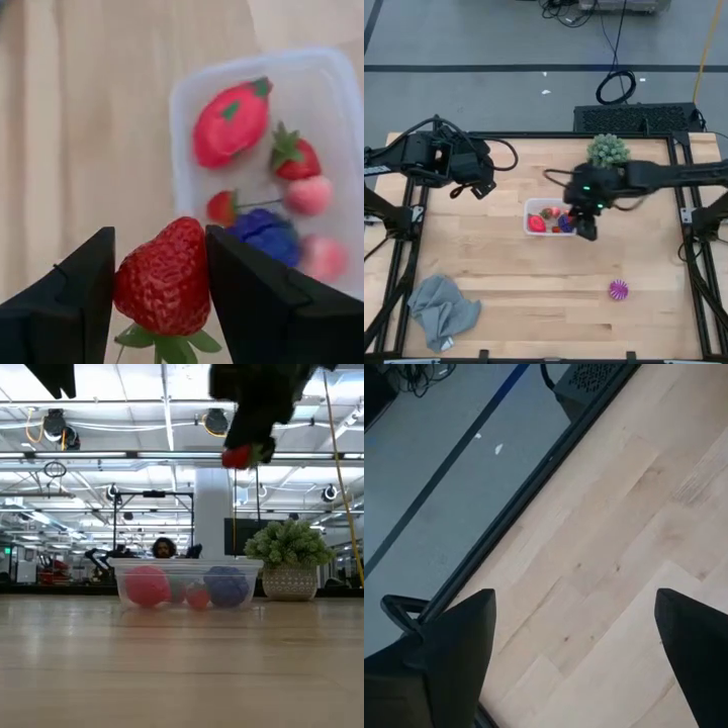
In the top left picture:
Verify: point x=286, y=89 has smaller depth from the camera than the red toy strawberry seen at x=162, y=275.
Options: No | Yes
No
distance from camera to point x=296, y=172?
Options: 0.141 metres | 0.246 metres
0.246 metres
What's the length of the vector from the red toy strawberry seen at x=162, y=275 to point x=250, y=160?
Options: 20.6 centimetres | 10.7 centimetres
20.6 centimetres
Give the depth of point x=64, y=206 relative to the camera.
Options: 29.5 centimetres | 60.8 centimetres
29.5 centimetres
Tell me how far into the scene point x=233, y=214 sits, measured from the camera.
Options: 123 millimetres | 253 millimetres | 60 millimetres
253 millimetres
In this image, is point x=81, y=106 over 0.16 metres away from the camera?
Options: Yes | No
Yes
